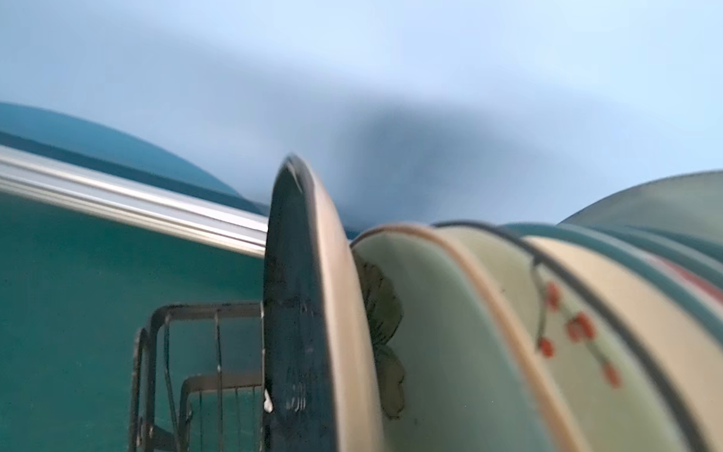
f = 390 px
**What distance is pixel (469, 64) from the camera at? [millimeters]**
Roughly 288 millimeters.

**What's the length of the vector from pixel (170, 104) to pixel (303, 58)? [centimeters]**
approx 12.7 centimeters

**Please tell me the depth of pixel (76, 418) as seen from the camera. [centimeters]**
The camera is 34.1 centimeters from pixel (76, 418).

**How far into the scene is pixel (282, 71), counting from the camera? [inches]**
Roughly 12.1 inches from the viewpoint.

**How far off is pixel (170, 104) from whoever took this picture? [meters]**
Close to 0.340 meters.

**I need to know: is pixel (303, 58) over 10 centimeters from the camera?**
yes

